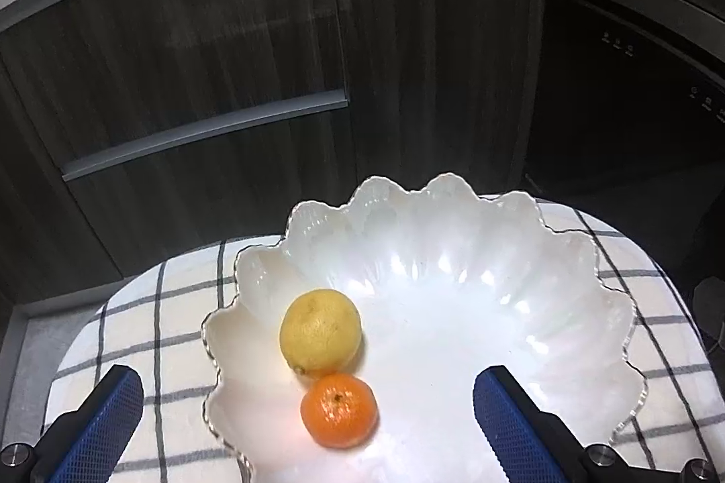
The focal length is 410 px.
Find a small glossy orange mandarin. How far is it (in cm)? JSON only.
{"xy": [340, 416], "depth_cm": 23.3}
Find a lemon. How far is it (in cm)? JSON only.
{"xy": [321, 323], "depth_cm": 25.9}
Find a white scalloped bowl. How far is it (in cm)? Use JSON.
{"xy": [460, 283], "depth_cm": 32.3}
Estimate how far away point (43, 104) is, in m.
0.613
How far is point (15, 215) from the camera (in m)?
0.759
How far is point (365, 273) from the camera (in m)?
0.335
